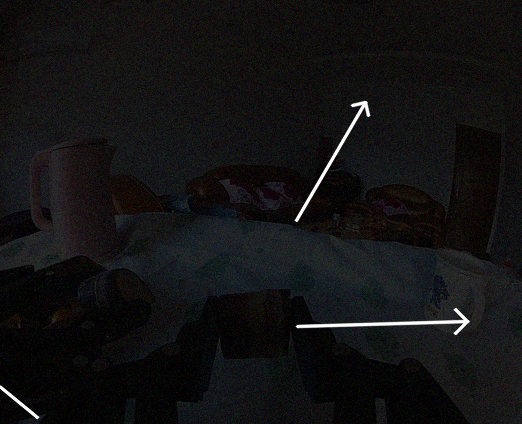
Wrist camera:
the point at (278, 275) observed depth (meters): 0.4
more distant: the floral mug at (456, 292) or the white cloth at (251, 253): white cloth
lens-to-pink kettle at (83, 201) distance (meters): 0.3
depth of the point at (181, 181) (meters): 2.7
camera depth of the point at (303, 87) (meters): 4.0
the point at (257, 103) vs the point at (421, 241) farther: point at (257, 103)
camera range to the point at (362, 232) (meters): 1.8
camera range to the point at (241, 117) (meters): 3.2
